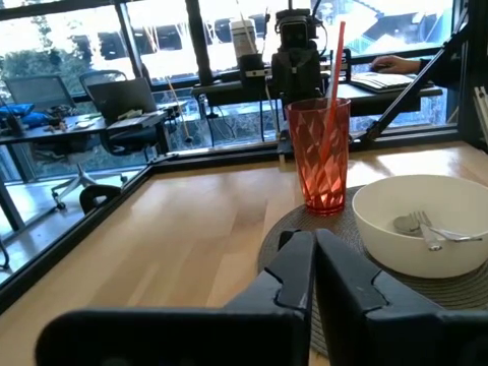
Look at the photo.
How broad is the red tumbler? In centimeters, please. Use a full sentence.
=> From the image, the width of the red tumbler is estimated at 7.2 centimeters.
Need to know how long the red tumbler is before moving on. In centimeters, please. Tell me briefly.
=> Physically, the red tumbler is about 17.2 centimeters in length.
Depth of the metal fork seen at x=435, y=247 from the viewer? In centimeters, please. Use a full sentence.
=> The z-distance from the camera to the metal fork seen at x=435, y=247 is 28.1 centimeters.
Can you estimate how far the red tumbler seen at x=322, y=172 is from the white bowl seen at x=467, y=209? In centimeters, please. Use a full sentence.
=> Between the white bowl seen at x=467, y=209 and the red tumbler seen at x=322, y=172, the distance is 18.2 centimeters.
